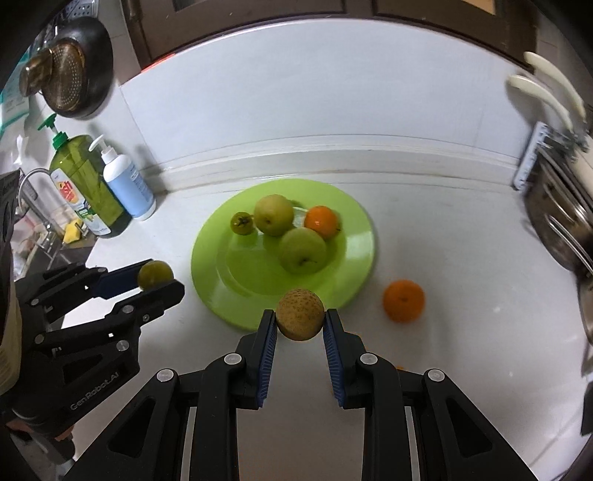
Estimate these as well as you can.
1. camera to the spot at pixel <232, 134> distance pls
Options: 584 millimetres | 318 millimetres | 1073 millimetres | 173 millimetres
318 millimetres
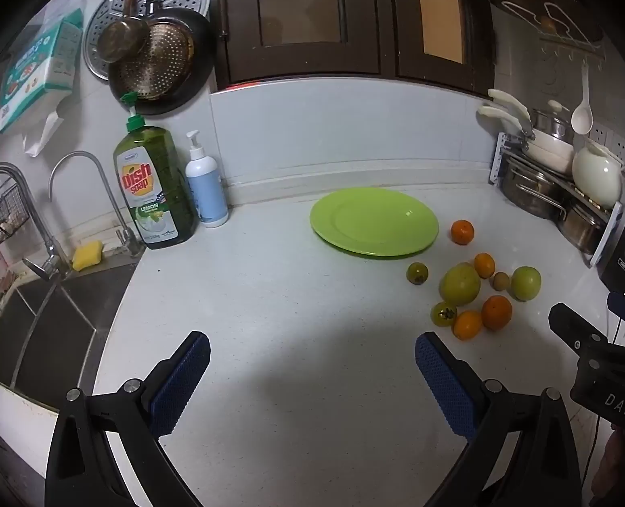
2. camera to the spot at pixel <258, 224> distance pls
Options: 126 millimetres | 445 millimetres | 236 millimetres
445 millimetres
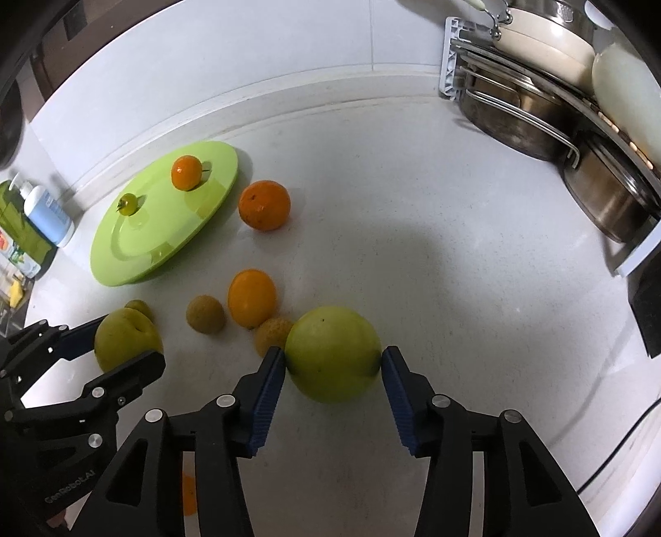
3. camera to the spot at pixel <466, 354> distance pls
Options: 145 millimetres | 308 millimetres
145 millimetres
